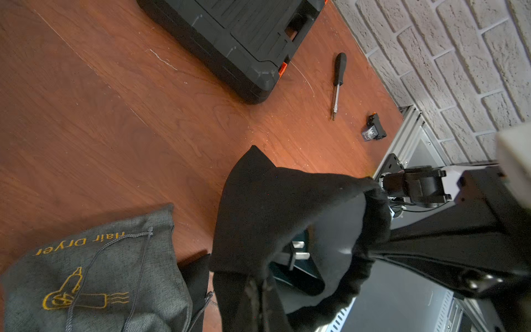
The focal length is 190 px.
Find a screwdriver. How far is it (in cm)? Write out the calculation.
Pixel: (341, 57)
Opposite edges: (335, 116), (341, 52)
Apparent span = sqrt((341 - 335)**2 + (116 - 52)**2) = 64 px
Real span ~ 16.2 cm
Distance = focal length * real span / apparent span = 190 * 16.2 / 64 = 48.1 cm
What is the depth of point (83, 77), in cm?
29.4
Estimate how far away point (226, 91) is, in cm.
38.1
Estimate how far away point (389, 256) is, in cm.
14.0
